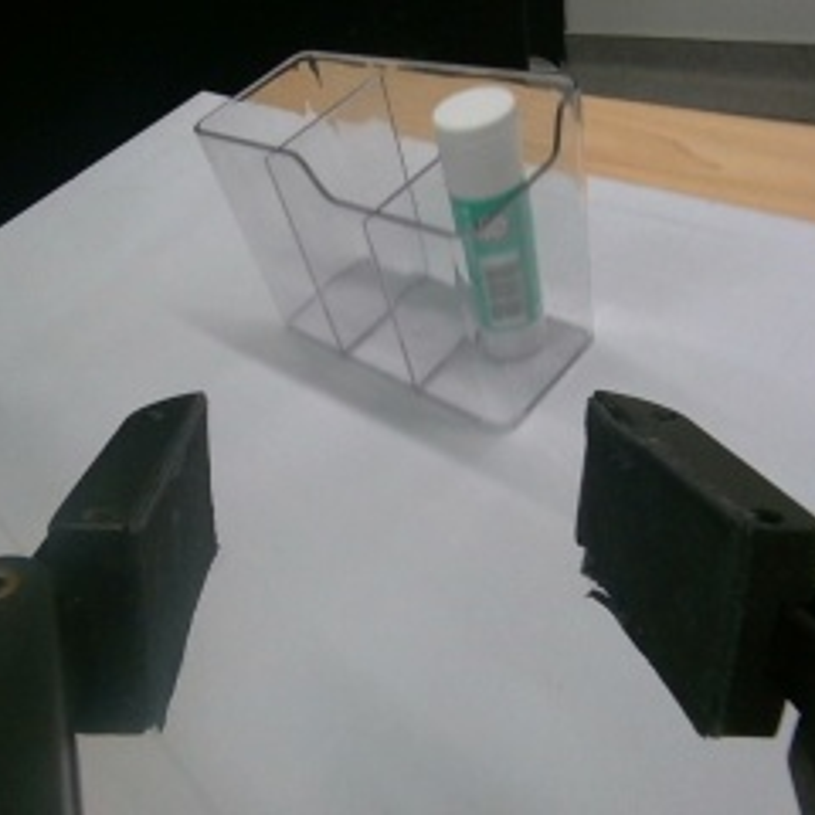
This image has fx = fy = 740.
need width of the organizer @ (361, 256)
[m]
0.129 meters

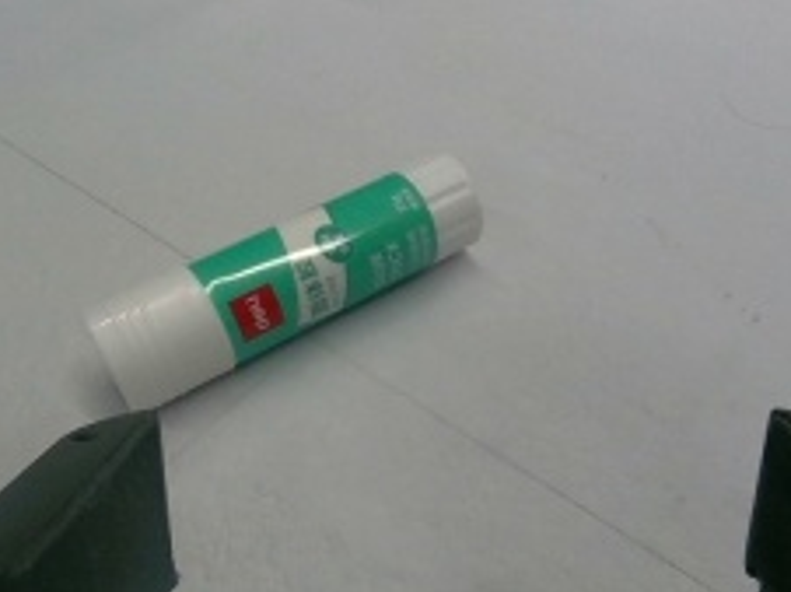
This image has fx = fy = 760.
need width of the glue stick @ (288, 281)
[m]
0.024 meters

